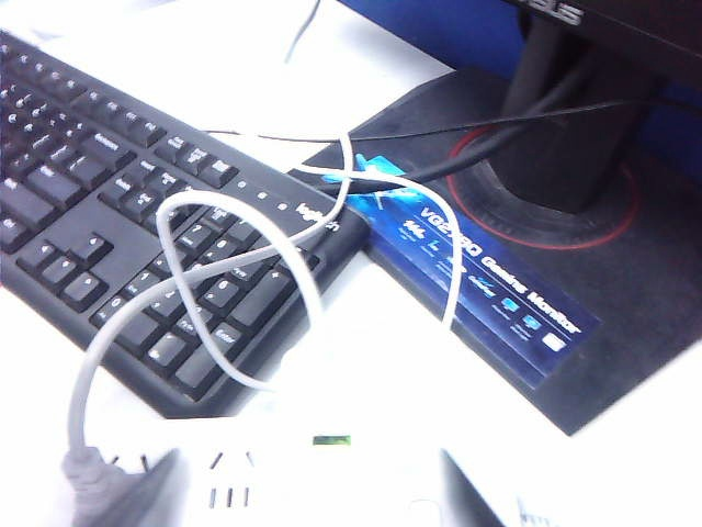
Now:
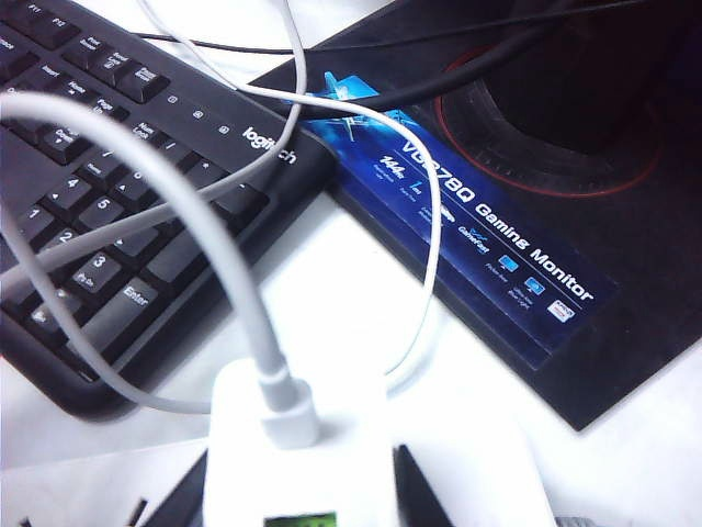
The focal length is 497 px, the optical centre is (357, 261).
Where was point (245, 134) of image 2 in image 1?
[298, 209]
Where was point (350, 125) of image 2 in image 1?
[379, 197]
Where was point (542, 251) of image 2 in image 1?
[538, 294]
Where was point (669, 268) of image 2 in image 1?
[642, 305]
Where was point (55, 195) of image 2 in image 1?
[159, 262]
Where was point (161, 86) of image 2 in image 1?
[233, 174]
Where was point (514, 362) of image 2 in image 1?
[517, 383]
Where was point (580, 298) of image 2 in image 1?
[570, 331]
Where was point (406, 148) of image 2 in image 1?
[424, 214]
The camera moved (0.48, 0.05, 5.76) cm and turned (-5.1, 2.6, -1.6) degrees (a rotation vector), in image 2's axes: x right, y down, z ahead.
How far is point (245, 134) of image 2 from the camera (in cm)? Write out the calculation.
In image 1: (298, 209)
Lens distortion: small
Without the rotation = (298, 209) rotated by (5.1, -2.6, 1.6) degrees = (276, 161)
Shift in x = 276 - 245 = 31 px
Pixels from centre = 276 - 357 = -81 px
Depth = (focal length * move right - pixels from centre * move ahead) / shift = (497 * 0.48 - (-81) * 5.76) / 31 = (238.56 - (-466.56)) / 31 = 705.12 / 31 = 22.7 cm
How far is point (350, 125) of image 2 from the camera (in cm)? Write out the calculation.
In image 1: (379, 197)
Lens distortion: small
Without the rotation = (379, 197) rotated by (5.1, -2.6, 1.6) degrees = (359, 152)
Shift in y = 152 - 125 = 27 px
Pixels from centre = 152 - 261 = -109 px
Depth = (focal length * move down - pixels from centre * move ahead) / shift = (497 * 0.05 - (-109) * 5.76) / 27 = (24.85 - (-627.84)) / 27 = 652.69 / 27 = 24.2 cm
